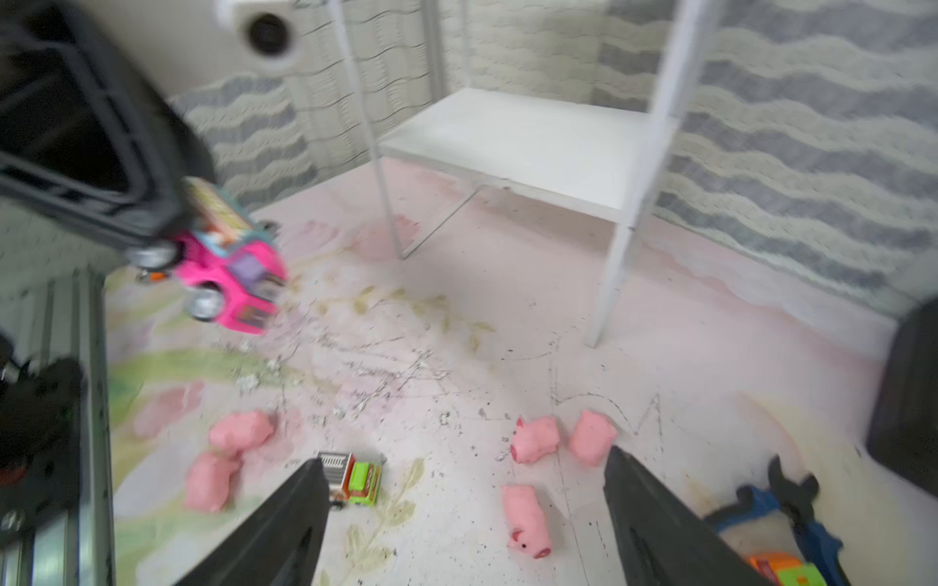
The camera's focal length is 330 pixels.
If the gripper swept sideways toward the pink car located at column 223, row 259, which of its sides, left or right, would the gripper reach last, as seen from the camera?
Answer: left
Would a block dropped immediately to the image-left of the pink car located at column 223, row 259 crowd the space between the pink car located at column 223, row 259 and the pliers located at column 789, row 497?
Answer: no
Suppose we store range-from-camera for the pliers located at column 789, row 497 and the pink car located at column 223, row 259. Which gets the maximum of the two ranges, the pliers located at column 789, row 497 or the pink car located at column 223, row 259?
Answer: the pliers
